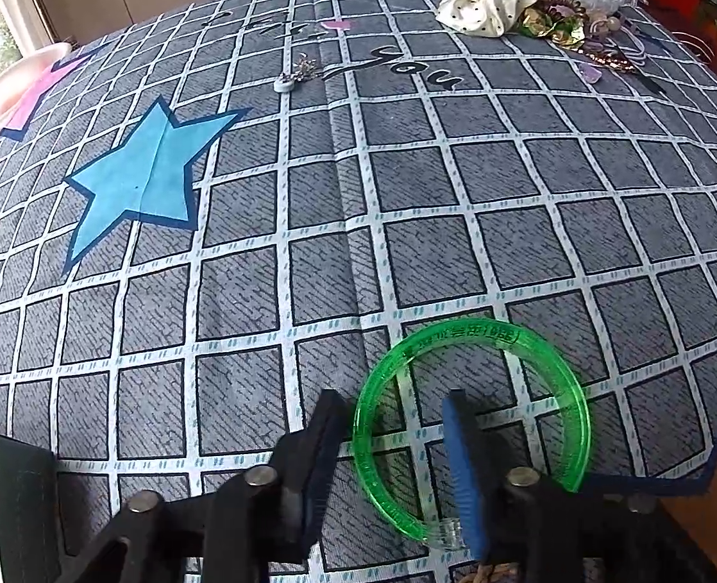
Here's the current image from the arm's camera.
range delta point (95, 161) minus point (141, 308) (centimetres): 5.4
point (689, 485)/point (90, 292) closer to camera: point (689, 485)
nearer to lens (point (348, 456) / point (550, 273)): point (348, 456)
Euclidean distance point (90, 292) to point (141, 308) (centimetres): 3.7
estimated depth of point (639, 420) (centimetres): 11.5
